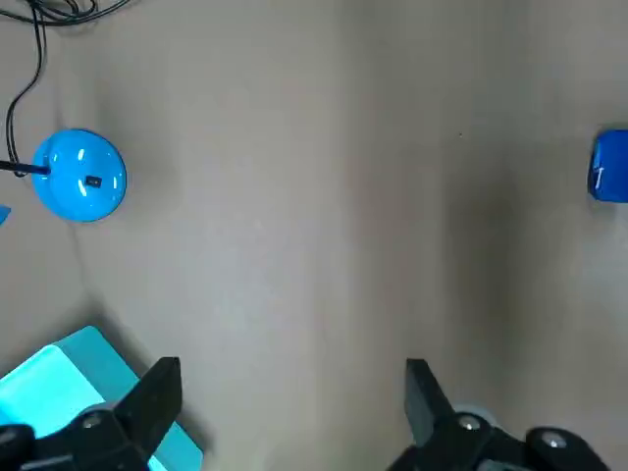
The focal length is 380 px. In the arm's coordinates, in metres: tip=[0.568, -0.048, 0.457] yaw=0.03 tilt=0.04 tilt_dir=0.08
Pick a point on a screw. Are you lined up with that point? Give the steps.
Screw: at (552, 439)
Where the gripper would land: (303, 236)
Error right in the picture ≈ 0.062 m
Error up in the picture ≈ 0.012 m (as if seen from straight overhead; perspective puts the point's pixel below the landing spot)
Picture right, in the arm's axes = (cos(yaw), sin(yaw)) = (cos(0.03), sin(0.03)) = (1.000, 0.030)
Picture up, in the arm's axes = (-sin(yaw), cos(yaw)) = (-0.030, 1.000)
Move = error right × picture right + error up × picture up = 0.062 × (1.000, 0.030) + 0.012 × (-0.030, 1.000) = (0.062, 0.014) m
Goal = tip + move = (0.568, -0.048) + (0.062, 0.014) = (0.630, -0.034) m
Distance to move = √(0.062² + 0.014²) = 0.064 m
Lined up (within 0.02 m)? 0.064 ≥ 0.02, so no
